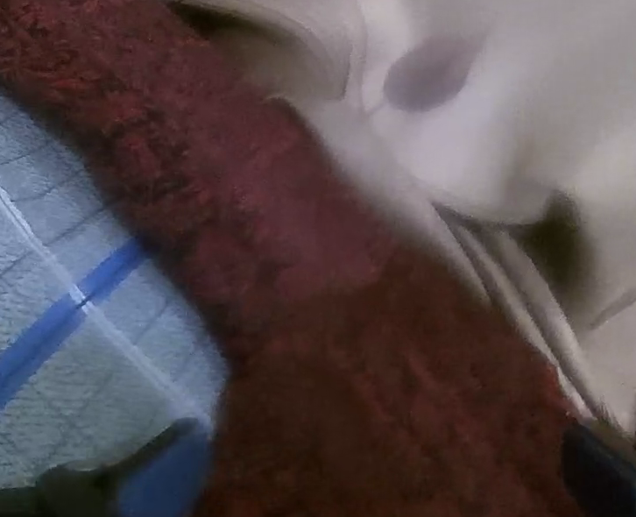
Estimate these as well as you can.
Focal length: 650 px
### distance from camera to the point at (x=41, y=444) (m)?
0.137 meters or so.

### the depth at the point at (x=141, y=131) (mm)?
Close to 218 millimeters.

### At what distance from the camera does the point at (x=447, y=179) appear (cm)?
Somewhere near 44.3 centimeters.

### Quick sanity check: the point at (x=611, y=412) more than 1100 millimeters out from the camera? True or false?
False.

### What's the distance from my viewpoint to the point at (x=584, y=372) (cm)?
47.1 centimeters, roughly.

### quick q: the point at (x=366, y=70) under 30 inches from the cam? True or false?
True.

